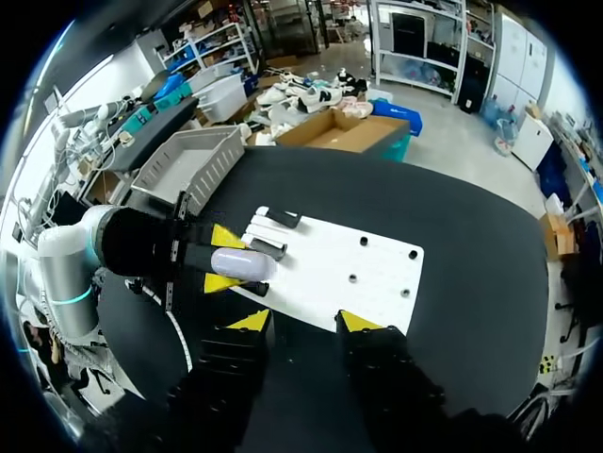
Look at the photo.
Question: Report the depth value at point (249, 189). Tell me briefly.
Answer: The depth of point (249, 189) is 407 mm.

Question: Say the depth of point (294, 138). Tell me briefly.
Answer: Relative to the camera, point (294, 138) sits at a depth of 742 mm.

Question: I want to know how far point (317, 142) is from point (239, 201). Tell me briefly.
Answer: The distance separating point (317, 142) and point (239, 201) is roughly 556 mm.

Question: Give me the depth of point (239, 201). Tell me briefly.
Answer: The depth of point (239, 201) is 395 mm.

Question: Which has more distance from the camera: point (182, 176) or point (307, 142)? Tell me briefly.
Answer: Between point (307, 142) and point (182, 176), the one lying at greater depth is point (307, 142).

